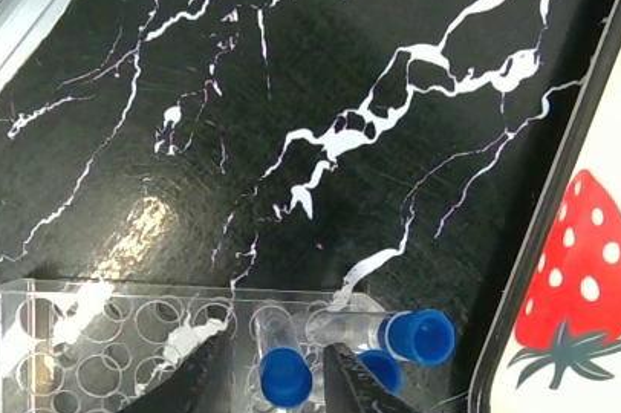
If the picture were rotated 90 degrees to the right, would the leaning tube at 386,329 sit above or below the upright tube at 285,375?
below
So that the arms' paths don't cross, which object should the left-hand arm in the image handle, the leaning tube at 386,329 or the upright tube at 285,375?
the upright tube
